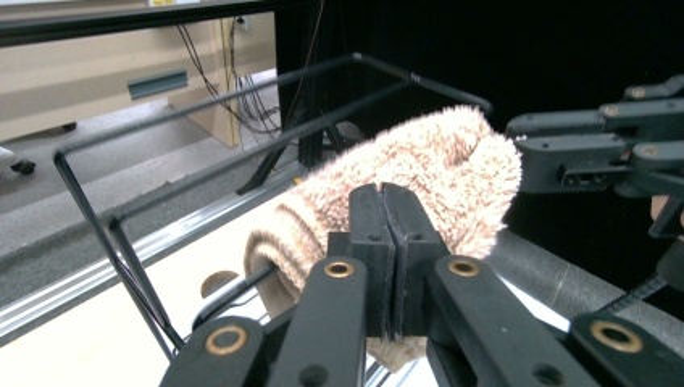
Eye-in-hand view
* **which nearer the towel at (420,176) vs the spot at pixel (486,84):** The towel at (420,176)
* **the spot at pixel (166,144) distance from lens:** 161.0 cm
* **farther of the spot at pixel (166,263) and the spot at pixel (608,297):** The spot at pixel (608,297)
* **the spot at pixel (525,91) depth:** 101.8 cm
